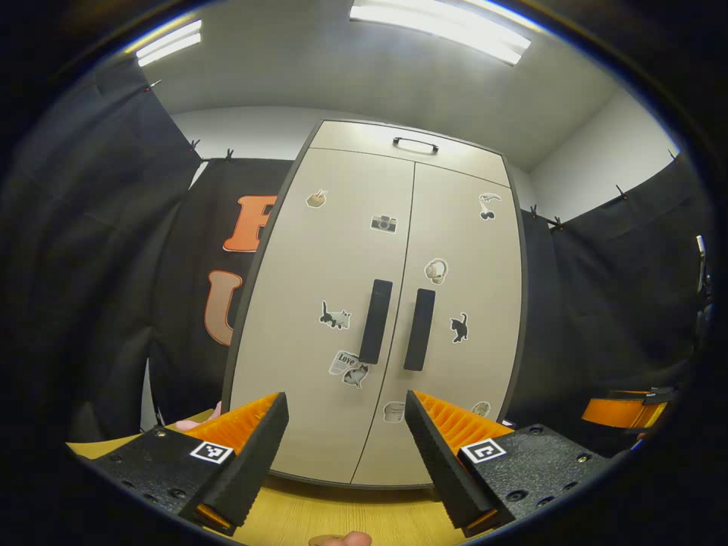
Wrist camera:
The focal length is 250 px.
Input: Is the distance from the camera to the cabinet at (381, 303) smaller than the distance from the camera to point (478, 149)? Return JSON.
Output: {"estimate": true}
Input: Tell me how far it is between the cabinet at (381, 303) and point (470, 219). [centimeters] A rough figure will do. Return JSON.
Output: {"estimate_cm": 27}
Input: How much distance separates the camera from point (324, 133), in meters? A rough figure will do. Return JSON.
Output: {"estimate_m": 0.51}
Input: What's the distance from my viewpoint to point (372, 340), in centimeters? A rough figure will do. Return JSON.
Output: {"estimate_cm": 34}
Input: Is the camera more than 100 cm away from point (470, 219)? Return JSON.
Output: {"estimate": false}
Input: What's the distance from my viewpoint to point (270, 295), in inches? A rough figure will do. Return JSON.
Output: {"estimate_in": 15}
